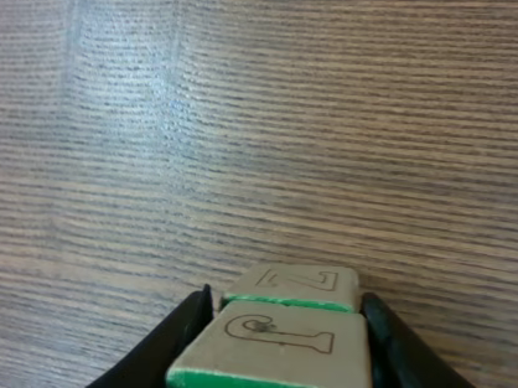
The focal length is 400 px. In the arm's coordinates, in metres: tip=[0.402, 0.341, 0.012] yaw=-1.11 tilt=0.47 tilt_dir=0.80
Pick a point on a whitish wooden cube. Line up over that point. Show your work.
Whitish wooden cube: pixel (270, 345)
Going straight down, the gripper lands at: (284, 311)
Offset right in the image ≈ 0.003 m
Offset up in the image ≈ 0.003 m
Image right, in the arm's axes = (cos(yaw), sin(yaw)) = (cos(-1.11), sin(-1.11)) = (0.445, -0.896)
Image up, in the arm's axes = (-sin(yaw), cos(yaw)) = (0.896, 0.445)
Move = offset right × image right + offset up × image up = 0.003 × (0.445, -0.896) + 0.003 × (0.896, 0.445) = (0.004, -0.001) m
New position = tip + move = (0.402, 0.341) + (0.004, -0.001) = (0.406, 0.340) m
Length of the move = √(0.004² + (-0.001)²) = 0.004 m
Already lined up (within 0.02 m)? 0.004 < 0.02, so yes
